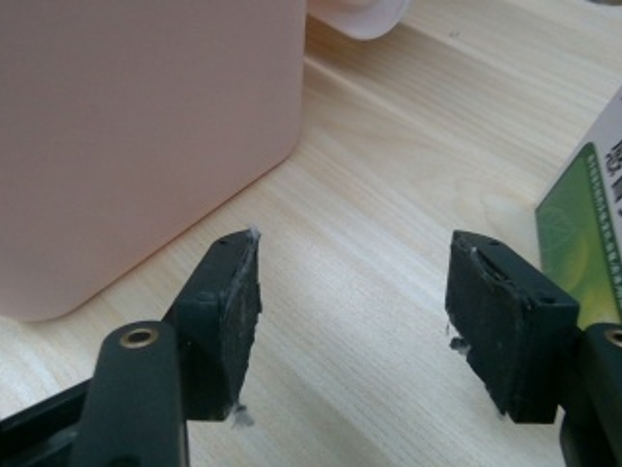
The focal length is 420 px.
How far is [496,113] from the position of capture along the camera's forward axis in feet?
0.767

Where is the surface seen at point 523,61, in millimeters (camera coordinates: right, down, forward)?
(135, -109, 265)

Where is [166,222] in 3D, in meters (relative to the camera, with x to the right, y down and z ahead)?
(-0.056, -0.004, 0.166)

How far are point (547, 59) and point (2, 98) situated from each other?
0.292 metres

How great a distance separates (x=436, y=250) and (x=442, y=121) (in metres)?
0.085

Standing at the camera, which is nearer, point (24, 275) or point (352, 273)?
point (24, 275)

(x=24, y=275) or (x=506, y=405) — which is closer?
(x=506, y=405)

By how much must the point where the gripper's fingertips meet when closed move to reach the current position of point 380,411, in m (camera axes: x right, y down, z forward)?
(0.013, 0.054, 0.030)

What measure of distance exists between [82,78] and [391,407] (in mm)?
136

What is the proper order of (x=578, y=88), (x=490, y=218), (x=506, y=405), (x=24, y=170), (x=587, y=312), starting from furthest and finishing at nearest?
1. (x=578, y=88)
2. (x=490, y=218)
3. (x=587, y=312)
4. (x=24, y=170)
5. (x=506, y=405)

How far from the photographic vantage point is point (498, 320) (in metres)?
0.078

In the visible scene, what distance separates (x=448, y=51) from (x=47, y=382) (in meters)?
0.273

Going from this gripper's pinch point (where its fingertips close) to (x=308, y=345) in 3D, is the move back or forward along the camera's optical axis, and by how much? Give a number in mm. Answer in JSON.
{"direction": "forward", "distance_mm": 42}

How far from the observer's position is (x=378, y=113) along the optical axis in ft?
0.754

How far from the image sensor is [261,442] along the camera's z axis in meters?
0.135

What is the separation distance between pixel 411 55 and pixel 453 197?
0.115 metres

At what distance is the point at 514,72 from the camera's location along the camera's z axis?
0.844 ft

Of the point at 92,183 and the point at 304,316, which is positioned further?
the point at 304,316

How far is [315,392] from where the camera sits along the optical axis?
0.476 feet

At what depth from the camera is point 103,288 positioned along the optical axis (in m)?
0.164

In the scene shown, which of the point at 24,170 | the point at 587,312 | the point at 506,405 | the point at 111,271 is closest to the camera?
the point at 506,405

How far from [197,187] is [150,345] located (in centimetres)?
11.0

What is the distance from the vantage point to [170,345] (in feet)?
0.213

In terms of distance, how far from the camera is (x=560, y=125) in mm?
231

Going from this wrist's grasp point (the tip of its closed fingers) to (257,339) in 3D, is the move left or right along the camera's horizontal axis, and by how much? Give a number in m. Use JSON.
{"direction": "left", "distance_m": 0.030}

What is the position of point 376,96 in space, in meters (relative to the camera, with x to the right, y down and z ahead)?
(0.037, -0.078, 0.238)

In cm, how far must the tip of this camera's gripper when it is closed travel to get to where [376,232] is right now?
7.5
